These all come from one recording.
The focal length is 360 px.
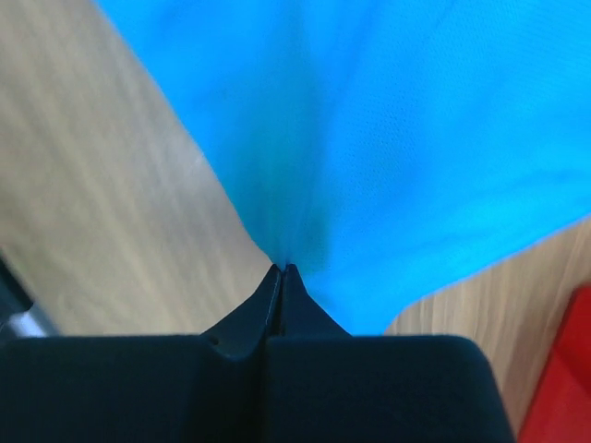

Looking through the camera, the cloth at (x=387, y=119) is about fourteen centimetres away.
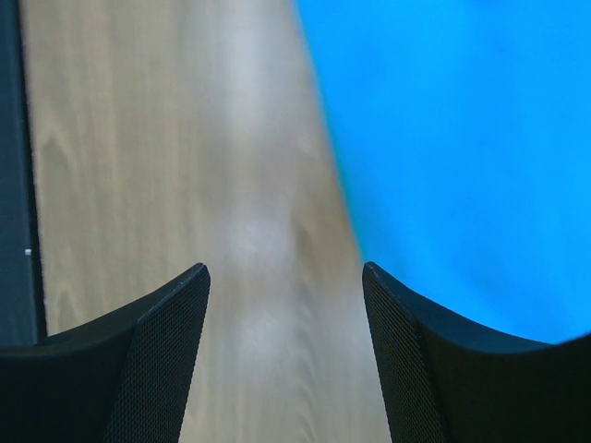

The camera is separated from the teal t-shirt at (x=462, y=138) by nineteen centimetres.
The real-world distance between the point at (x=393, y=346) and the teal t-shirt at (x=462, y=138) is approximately fourteen centimetres.
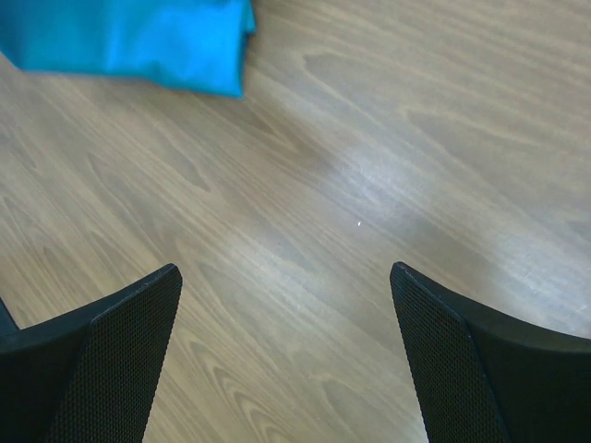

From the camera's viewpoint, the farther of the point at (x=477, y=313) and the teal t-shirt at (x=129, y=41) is the teal t-shirt at (x=129, y=41).
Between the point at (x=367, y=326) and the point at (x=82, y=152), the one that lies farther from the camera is the point at (x=82, y=152).
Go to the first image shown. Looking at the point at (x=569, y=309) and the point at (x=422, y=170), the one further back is the point at (x=569, y=309).
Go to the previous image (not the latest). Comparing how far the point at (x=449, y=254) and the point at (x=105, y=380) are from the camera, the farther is the point at (x=449, y=254).
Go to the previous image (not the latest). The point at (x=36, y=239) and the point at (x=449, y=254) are twenty-seven centimetres apart.
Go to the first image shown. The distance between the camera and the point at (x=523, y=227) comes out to seventeen centimetres.
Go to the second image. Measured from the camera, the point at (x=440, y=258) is twenty centimetres away.
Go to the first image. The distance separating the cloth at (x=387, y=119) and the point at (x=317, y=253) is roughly seven centimetres.
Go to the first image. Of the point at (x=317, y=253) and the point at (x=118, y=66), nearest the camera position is the point at (x=118, y=66).
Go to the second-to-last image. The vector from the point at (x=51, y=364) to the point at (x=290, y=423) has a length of twenty-two centimetres.
